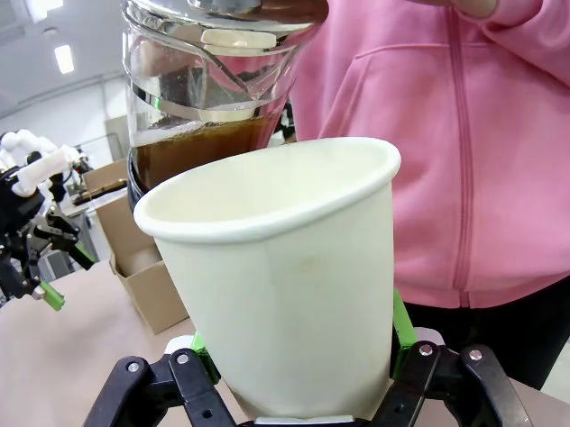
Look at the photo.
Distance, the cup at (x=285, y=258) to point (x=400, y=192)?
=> 24.6cm.
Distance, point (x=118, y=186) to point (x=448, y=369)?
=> 211.4cm.
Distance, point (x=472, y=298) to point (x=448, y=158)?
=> 14.7cm.
